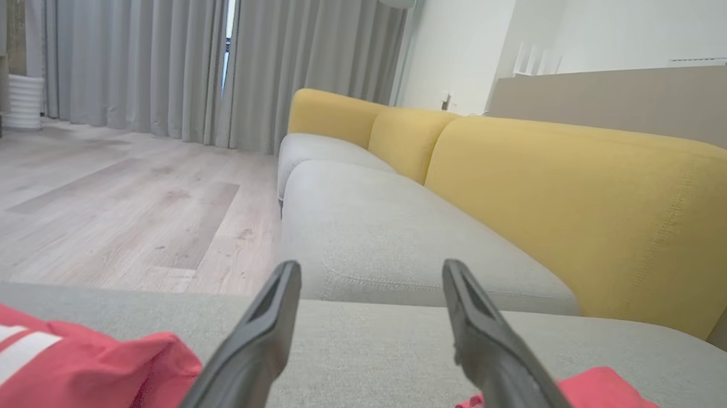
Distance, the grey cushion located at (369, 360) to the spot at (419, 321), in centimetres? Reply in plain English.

They're about 10.7 cm apart.

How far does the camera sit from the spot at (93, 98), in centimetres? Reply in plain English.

It's about 307.1 cm away.

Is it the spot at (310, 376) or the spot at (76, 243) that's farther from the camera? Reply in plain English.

That's the spot at (76, 243).

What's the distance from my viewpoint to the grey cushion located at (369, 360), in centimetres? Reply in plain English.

30.3 cm.

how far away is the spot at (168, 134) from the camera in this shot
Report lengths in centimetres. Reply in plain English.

It's roughly 327.8 cm from the lens.

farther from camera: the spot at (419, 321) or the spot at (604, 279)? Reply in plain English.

The spot at (604, 279) sits farther back.

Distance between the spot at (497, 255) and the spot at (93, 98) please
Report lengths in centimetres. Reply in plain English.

Around 355.2 cm.

